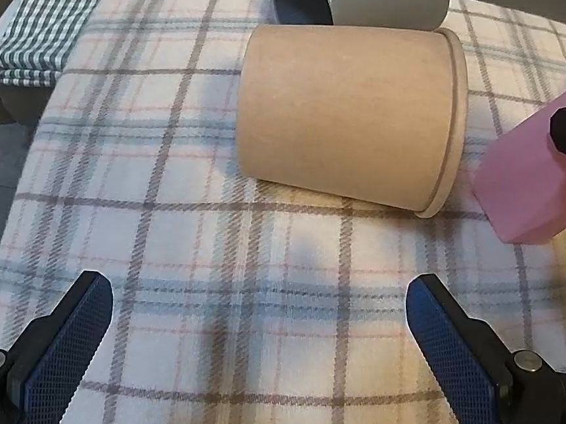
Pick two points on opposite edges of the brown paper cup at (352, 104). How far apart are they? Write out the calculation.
Real span ~ 7.1 cm
Edges: (347, 196), (357, 27)
Apparent span = sqrt((357 - 347)**2 + (196 - 27)**2) = 169 px
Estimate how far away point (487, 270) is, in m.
0.181
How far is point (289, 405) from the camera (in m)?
0.150
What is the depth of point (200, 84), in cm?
23.7
